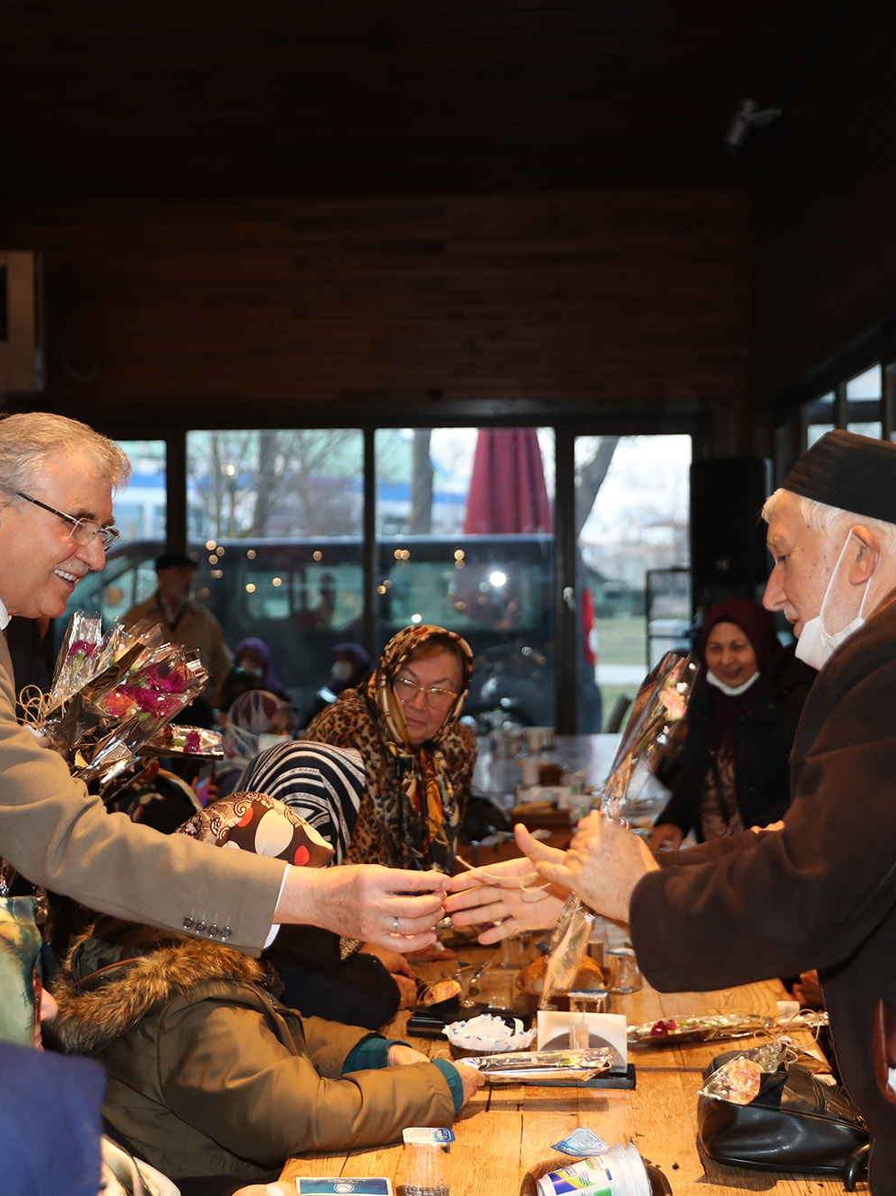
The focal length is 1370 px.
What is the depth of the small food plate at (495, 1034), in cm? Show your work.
Edges: (446, 1037), (533, 1029)
Physical span ~ 16.2 cm
Span in the image = sqrt((533 - 446)**2 + (1037 - 1029)**2) = 87 px
Distance from the camera = focal length * physical span / span in the image = 1370 * 16.2 / 87 = 255.1 cm
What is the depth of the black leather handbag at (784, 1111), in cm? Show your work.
Edges: (698, 1101), (870, 1137)
Physical span ~ 25.0 cm
Span in the image = sqrt((870 - 698)**2 + (1137 - 1101)**2) = 176 px
Distance from the camera = focal length * physical span / span in the image = 1370 * 25.0 / 176 = 194.6 cm
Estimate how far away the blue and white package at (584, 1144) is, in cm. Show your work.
Edges: (552, 1146), (608, 1146)
Physical span ~ 7.9 cm
Span in the image = 608 - 552 = 56 px
Distance from the camera = focal length * physical span / span in the image = 1370 * 7.9 / 56 = 193.3 cm
